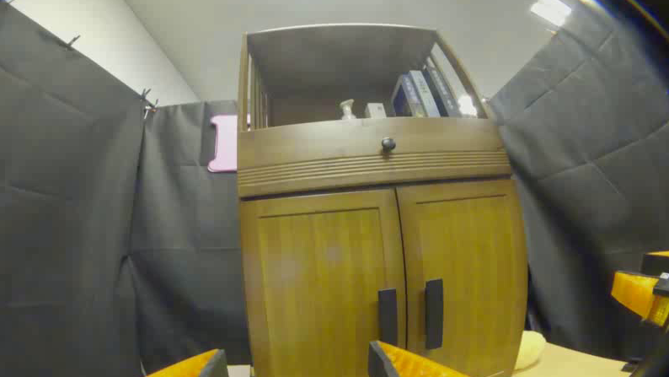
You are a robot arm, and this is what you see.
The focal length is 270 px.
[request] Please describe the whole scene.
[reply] A brown wooden cabinet with two closed doors stands in the middle, with a drawer above the doors and an open shelf on top holding some books and a couple of small pale objects. Dark cloth hangs behind it and on both sides, and a pink object is visible to the left of the cabinet. Orange and black gripper parts show at the bottom and right edges.
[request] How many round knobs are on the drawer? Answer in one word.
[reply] One
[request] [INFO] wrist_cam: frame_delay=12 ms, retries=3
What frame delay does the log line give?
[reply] The log line gives a frame delay of 12 ms.
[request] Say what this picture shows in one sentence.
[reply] A wooden cabinet with books on its upper shelf stands in front of dark hanging cloth, seen from a low angle.
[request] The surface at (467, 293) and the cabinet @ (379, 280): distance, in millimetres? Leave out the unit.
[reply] 130
